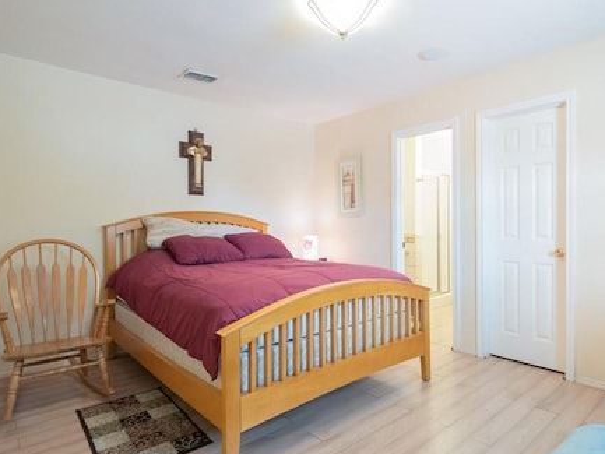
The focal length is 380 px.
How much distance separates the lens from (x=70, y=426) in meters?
2.30

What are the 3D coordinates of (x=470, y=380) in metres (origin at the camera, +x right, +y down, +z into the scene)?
(1.23, 1.11, 2.71)

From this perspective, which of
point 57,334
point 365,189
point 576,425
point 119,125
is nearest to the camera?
point 576,425

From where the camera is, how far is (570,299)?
2605 millimetres

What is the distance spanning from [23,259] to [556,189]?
13.1 feet

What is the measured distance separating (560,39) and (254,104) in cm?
274

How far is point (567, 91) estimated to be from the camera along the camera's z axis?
2.59 meters

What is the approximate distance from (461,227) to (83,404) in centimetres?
308

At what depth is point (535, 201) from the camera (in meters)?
2.89

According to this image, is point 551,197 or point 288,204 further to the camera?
point 288,204

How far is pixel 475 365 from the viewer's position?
2.99 m

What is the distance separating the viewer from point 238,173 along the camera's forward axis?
4220mm

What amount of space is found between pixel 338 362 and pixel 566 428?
1313 mm

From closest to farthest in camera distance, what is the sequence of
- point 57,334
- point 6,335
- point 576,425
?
1. point 576,425
2. point 6,335
3. point 57,334

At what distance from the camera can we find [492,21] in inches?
89.5

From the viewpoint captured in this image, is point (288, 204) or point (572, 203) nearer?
point (572, 203)

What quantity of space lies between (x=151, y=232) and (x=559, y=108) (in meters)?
3.42

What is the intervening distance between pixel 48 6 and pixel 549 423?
12.3 ft

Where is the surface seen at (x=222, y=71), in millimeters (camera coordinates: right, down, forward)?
(-638, -1279, 3176)

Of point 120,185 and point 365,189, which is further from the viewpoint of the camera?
point 365,189

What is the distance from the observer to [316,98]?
3805 millimetres

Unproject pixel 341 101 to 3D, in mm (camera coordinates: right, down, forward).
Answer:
(420, -1298, 3888)

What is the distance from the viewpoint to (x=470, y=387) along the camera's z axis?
2600mm
